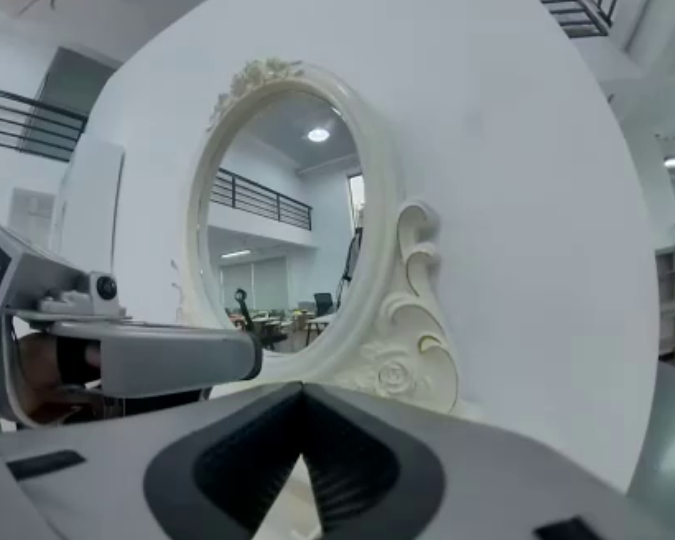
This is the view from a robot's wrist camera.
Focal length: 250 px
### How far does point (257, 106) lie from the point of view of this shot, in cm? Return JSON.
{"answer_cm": 49.2}

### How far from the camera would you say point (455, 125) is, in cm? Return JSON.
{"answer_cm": 32.9}

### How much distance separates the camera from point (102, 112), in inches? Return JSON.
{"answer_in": 56.2}

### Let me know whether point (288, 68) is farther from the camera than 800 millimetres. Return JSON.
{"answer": false}

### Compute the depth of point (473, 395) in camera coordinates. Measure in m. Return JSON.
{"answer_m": 0.310}

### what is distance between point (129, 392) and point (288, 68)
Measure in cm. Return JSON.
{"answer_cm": 55.7}

